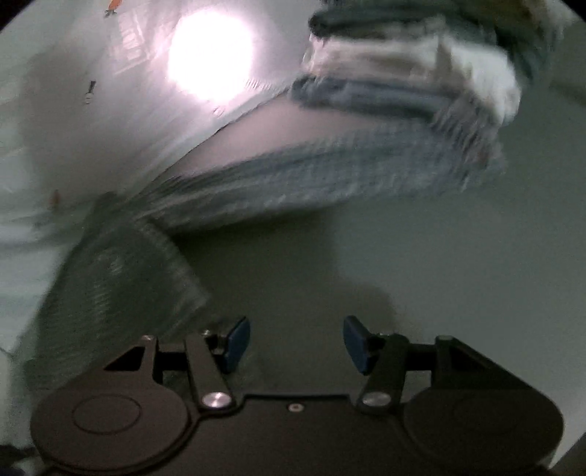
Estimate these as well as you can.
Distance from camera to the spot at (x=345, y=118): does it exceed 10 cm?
yes
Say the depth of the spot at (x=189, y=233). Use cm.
That's 31.0 cm.
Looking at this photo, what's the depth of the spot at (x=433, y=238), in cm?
18.1 cm.
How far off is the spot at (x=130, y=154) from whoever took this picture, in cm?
Depth: 48.7 cm.
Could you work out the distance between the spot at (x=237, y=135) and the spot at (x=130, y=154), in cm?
Around 25.6 cm, point to point.
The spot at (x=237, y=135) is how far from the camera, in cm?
45.1 cm or so.
